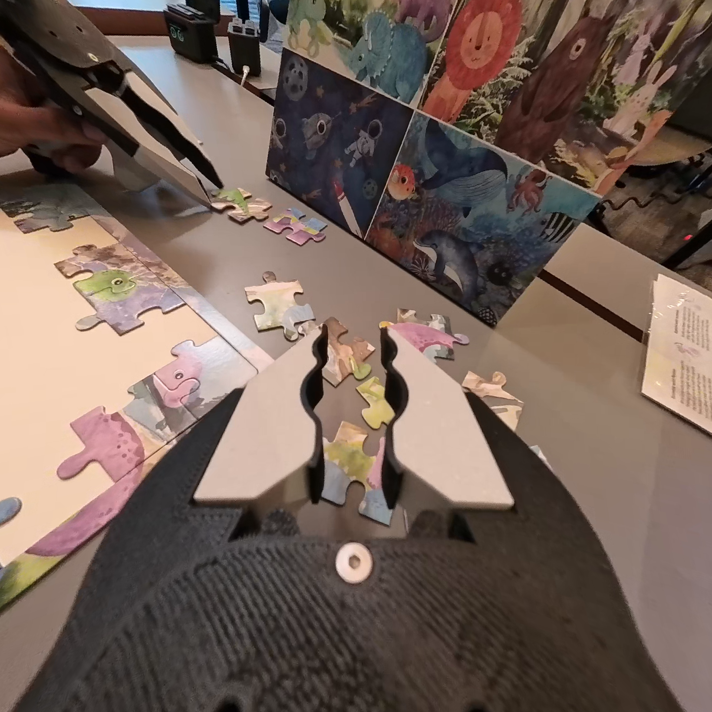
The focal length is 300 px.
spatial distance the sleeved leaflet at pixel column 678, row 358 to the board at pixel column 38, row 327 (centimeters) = 51.4
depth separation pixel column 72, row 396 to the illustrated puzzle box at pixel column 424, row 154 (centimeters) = 6.9
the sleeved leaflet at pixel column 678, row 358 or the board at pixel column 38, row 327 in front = board
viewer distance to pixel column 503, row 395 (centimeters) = 22.5
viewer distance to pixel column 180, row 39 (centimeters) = 50.4
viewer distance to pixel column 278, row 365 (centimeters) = 10.4
